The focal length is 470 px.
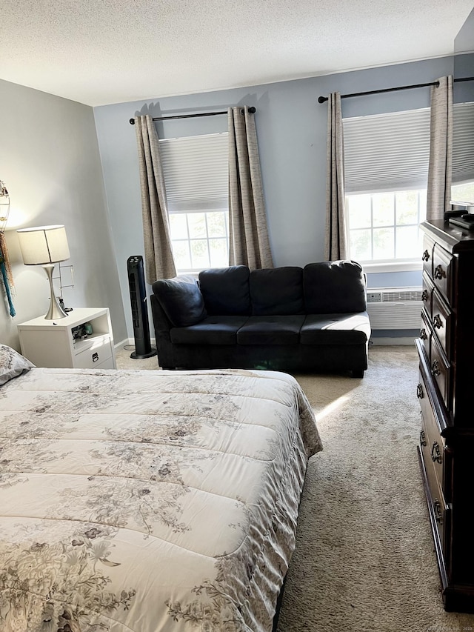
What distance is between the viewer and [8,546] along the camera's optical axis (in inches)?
54.4

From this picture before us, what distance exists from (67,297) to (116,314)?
898 millimetres

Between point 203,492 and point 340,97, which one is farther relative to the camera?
point 340,97

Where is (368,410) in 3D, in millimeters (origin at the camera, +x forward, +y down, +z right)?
(3406, 675, 944)

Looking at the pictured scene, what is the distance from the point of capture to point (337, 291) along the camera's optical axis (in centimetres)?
439

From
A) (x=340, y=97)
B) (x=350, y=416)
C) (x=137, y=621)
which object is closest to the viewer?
(x=137, y=621)

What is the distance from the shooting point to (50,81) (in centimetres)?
392

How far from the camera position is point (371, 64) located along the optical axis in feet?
13.9

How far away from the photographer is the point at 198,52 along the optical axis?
3486 millimetres

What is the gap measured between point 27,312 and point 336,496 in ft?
9.54

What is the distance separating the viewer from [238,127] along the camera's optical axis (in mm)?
4605

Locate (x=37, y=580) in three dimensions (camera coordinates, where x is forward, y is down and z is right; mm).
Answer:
(1292, 720, -543)

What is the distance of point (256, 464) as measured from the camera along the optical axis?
5.72ft

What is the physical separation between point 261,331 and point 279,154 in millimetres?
1847

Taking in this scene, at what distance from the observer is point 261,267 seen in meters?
4.83

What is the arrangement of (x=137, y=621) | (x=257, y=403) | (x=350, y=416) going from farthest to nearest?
(x=350, y=416) → (x=257, y=403) → (x=137, y=621)

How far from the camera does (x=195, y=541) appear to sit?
1.35 meters

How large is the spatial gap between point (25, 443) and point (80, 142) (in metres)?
3.65

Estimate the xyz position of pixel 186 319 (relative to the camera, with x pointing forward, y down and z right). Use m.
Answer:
(4.36, 0.03, -0.47)

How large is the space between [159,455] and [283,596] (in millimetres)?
743

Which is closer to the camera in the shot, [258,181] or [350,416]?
[350,416]

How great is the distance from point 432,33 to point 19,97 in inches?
129

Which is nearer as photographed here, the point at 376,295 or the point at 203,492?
the point at 203,492
